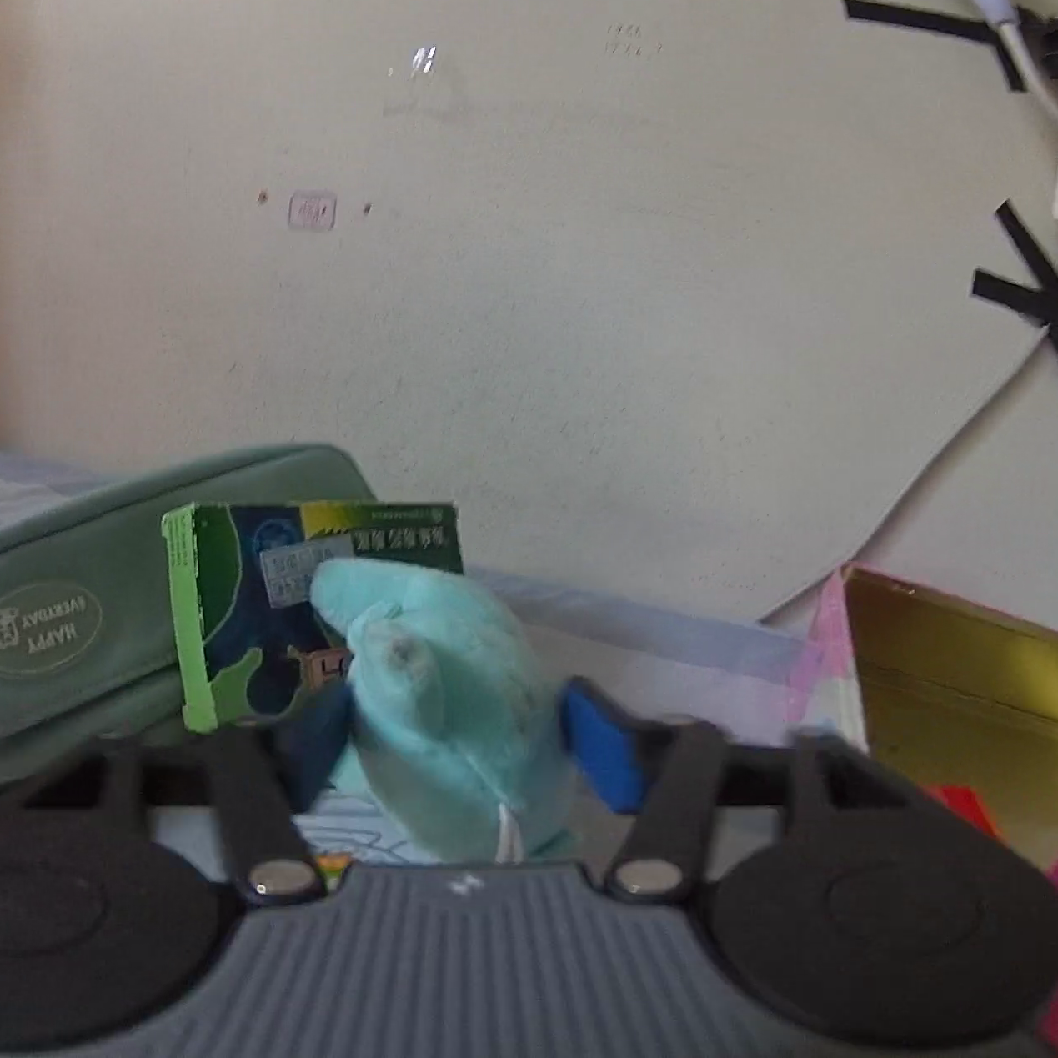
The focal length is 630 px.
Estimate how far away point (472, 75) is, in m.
0.265
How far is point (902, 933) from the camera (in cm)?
4.1
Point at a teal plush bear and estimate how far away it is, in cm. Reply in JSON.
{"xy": [456, 724], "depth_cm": 11.7}
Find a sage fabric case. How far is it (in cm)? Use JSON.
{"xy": [39, 642], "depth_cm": 16.1}
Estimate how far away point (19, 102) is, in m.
0.307
